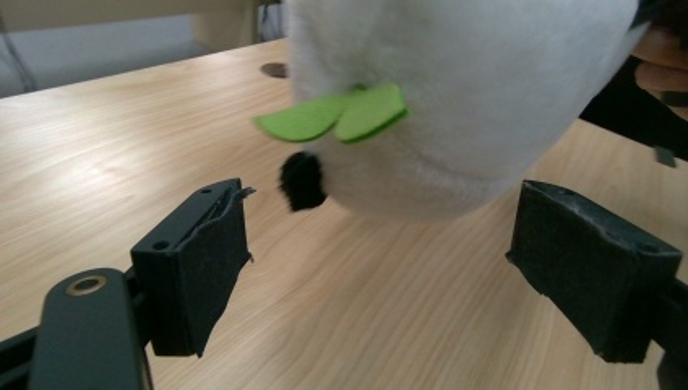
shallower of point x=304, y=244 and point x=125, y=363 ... Point x=125, y=363.
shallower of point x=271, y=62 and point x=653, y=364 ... Point x=653, y=364.
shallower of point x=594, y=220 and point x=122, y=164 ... Point x=594, y=220.
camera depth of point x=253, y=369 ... 176 mm.
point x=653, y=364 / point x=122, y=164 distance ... 388 mm.
